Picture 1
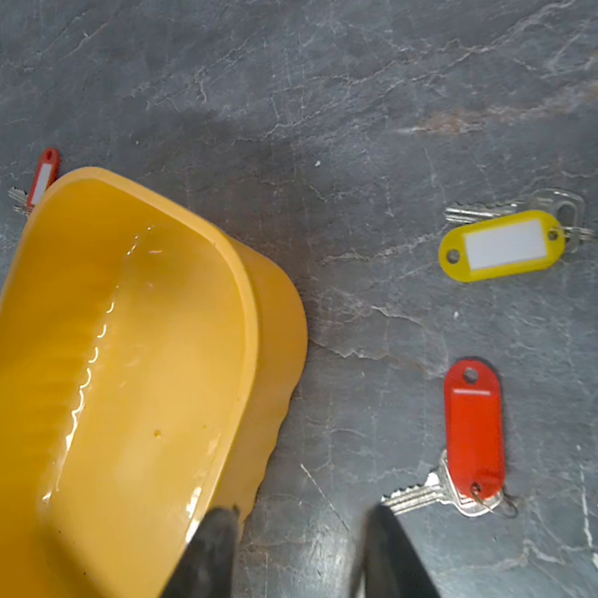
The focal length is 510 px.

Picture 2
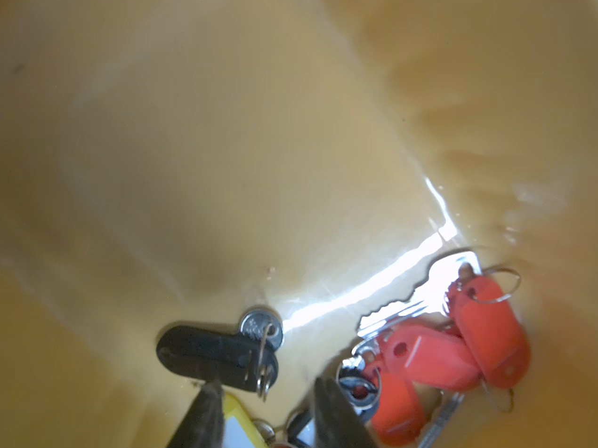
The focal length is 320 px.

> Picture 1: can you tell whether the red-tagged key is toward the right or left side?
right
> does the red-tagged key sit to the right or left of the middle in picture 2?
right
